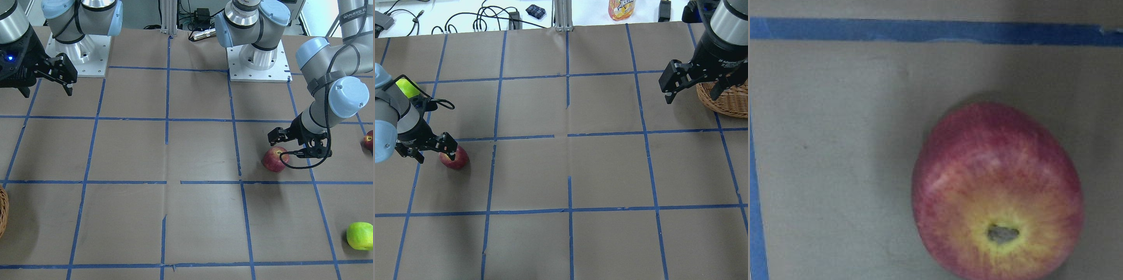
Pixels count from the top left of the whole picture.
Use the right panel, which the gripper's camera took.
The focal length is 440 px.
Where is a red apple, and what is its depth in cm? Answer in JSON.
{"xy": [997, 195], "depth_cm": 16.9}
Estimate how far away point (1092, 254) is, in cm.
24.7
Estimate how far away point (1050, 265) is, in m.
0.18
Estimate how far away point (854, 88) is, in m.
0.21
